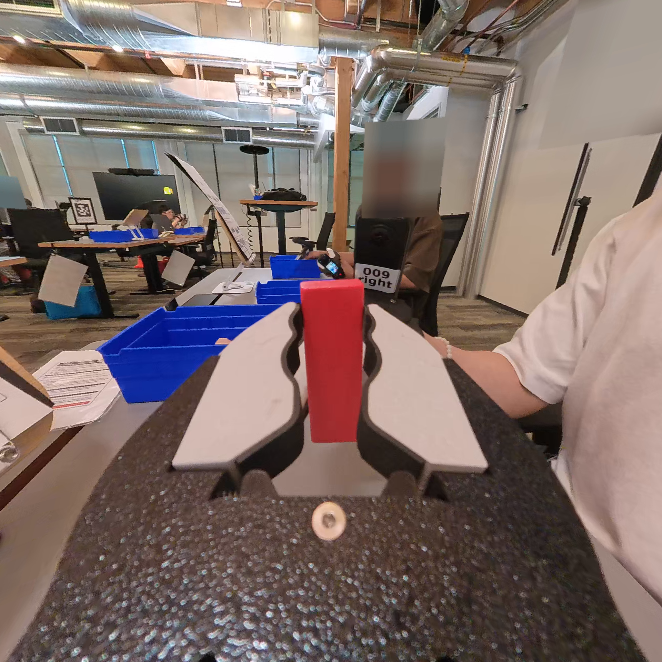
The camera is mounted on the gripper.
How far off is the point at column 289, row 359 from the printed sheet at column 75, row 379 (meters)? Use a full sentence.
A string stretched from the printed sheet at column 75, row 379 to the point at column 289, row 359 would measure 0.619 m.
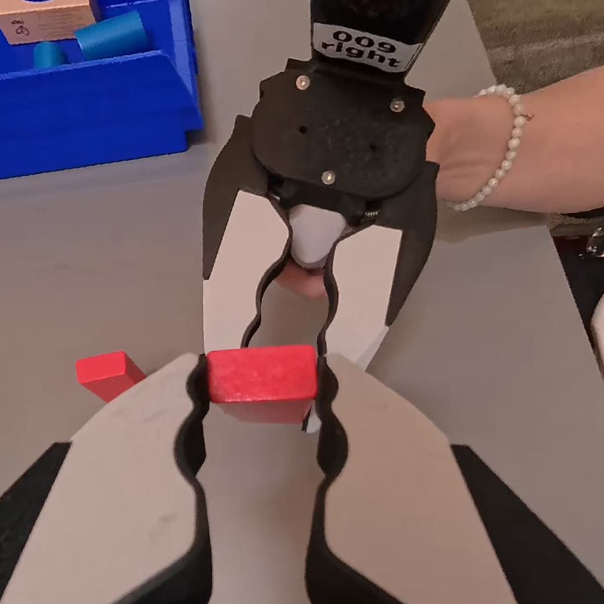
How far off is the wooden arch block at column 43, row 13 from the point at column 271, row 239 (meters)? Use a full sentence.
A string stretched from the point at column 271, row 239 to the wooden arch block at column 43, row 13 would measure 0.426 m.
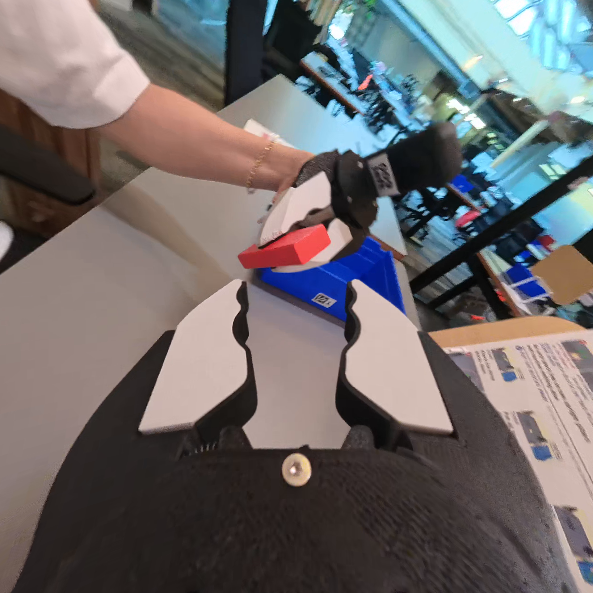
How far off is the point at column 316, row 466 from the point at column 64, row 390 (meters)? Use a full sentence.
A string stretched from the point at column 64, row 390 to the point at column 316, row 466 would measure 0.317 m.
